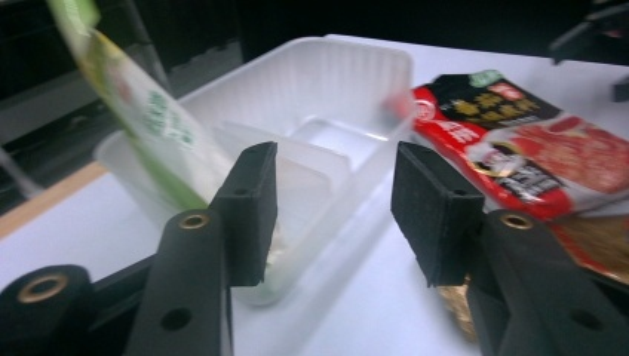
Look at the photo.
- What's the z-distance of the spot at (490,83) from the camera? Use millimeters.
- about 359 millimeters
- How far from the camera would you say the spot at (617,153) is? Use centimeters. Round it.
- about 24 centimeters
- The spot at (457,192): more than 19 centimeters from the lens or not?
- no
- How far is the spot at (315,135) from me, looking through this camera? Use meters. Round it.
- about 0.36 meters
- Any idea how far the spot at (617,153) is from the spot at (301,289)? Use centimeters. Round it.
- about 25 centimeters
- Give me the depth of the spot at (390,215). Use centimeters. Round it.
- about 27 centimeters
